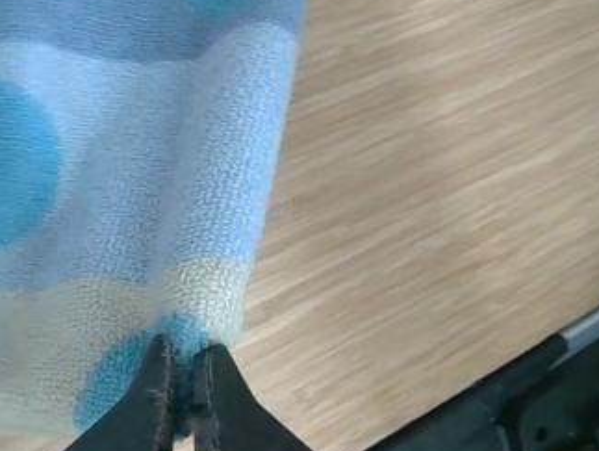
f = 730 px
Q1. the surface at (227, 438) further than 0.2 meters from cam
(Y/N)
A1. N

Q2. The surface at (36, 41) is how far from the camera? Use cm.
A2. approx. 18.5 centimeters

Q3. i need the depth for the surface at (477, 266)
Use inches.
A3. approx. 11.1 inches

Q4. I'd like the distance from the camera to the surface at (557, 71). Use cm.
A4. approx. 29.6 centimeters

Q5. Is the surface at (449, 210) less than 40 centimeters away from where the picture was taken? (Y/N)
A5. Y

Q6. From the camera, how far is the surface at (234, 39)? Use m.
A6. approx. 0.171 meters

